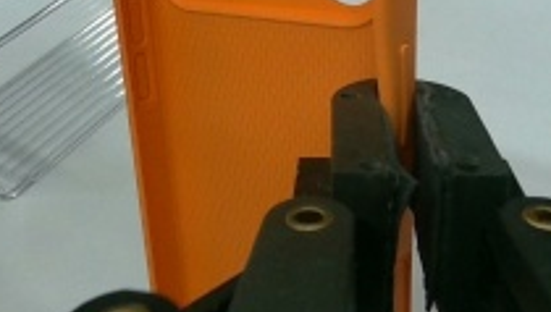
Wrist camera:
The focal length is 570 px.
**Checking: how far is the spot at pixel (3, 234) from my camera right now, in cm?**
29.3 cm

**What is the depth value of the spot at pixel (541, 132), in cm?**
24.6 cm

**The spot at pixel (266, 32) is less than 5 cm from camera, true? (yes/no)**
No

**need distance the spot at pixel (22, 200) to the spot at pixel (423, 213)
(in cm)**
26.9 cm

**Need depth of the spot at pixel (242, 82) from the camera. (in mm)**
111 mm

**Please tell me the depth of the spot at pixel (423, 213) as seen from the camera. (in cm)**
8.0 cm

